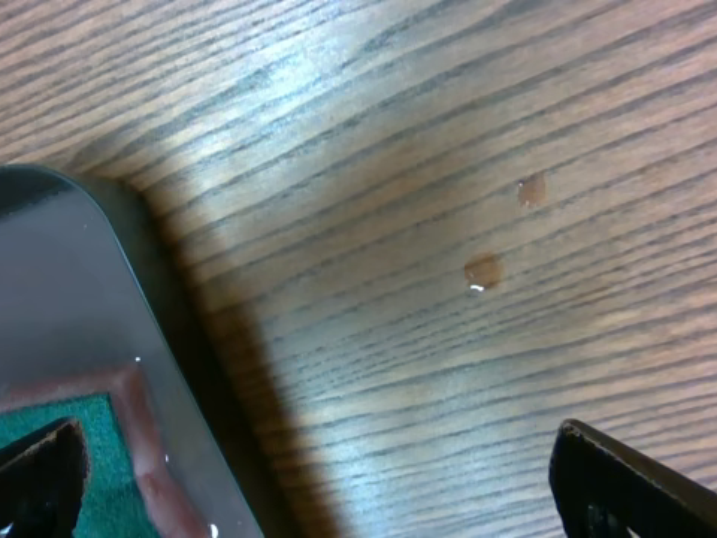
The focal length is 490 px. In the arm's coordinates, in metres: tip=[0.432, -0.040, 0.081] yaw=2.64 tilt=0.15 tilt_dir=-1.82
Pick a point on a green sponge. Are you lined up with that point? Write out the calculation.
Green sponge: at (114, 516)
Going straight down, the gripper lands at: (327, 298)
Gap right in the image: about -0.075 m
Gap up in the image: about -0.074 m
Image right, in the arm's axes = (cos(yaw), sin(yaw)) = (cos(2.64), sin(2.64)) = (-0.877, 0.481)
Image up, in the arm's axes = (-sin(yaw), cos(yaw)) = (-0.481, -0.877)
Move = gap right * image right + gap up * image up = -0.075 * (-0.877, 0.481) + (-0.074) * (-0.481, -0.877) = (0.101, 0.029) m
Goal = tip + move = (0.432, -0.040) + (0.101, 0.029) = (0.533, -0.011) m
Distance to move = sqrt(0.101^2 + 0.029^2) = 0.105 m
Lined up (within 0.02 m)? 0.105 >= 0.02, so no
